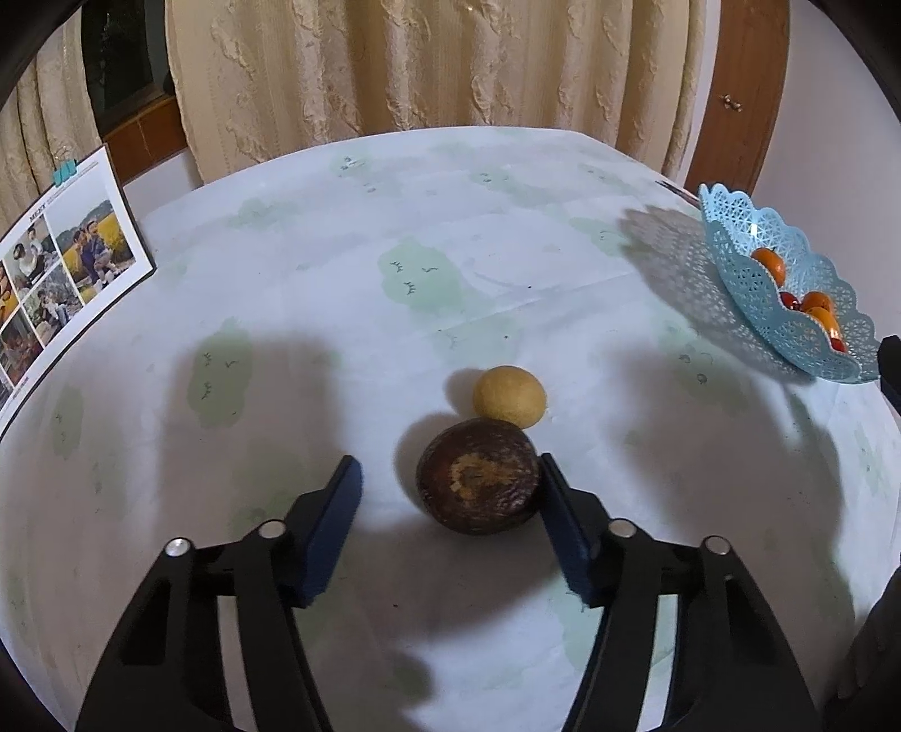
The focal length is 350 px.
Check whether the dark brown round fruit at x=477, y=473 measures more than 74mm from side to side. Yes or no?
no
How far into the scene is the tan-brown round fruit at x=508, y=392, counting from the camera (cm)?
approximately 12.2cm
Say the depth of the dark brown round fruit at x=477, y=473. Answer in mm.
approximately 103mm
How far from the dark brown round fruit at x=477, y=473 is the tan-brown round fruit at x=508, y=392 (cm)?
approximately 3.3cm
